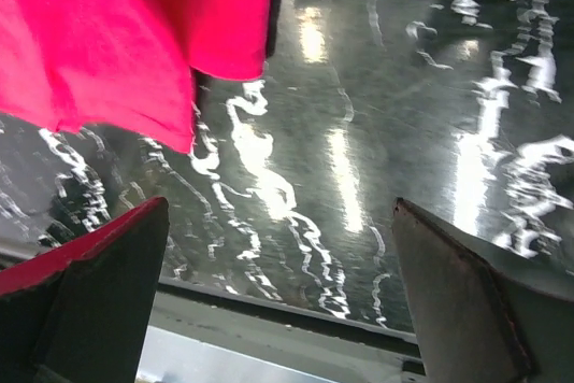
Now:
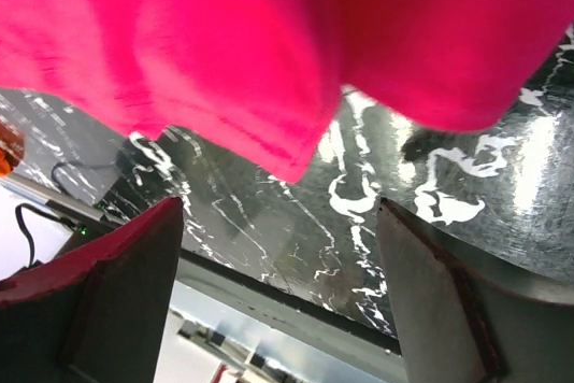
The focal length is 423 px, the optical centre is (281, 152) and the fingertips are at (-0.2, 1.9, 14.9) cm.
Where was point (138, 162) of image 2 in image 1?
[59, 171]
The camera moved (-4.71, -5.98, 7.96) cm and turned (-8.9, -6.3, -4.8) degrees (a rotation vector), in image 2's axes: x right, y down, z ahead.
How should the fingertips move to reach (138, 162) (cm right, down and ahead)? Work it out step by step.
Same point in image 1: (59, 171)
Lens distortion: small
With the camera's turn undone = (59, 171) rotated by (8.9, 6.3, 4.8) degrees = (116, 90)
Disparity in y = 90 - 162 = -72 px
Pixels from centre = 90 - 152 = -62 px
Depth = (focal length · move down - pixels from centre · move ahead) / disparity = (423 · (-5.98) - (-62) · 7.96) / (-72) = (-2529.54 - (-493.52)) / (-72) = -2036.02 / (-72) = 28.3 cm
Right of the camera = (x - centre x) · depth / focal length = (138 - 281) · 28.3 / 423 = -9.6 cm
Down from the camera = (y - centre y) · depth / focal length = (162 - 152) · 28.3 / 423 = 0.7 cm
Offset = (right, down, depth) - fingertips = (-9.6, 0.7, 28.3) - (-0.2, 1.9, 14.9) = (-9.4, -1.2, 13.4) cm
Between the fingers? no
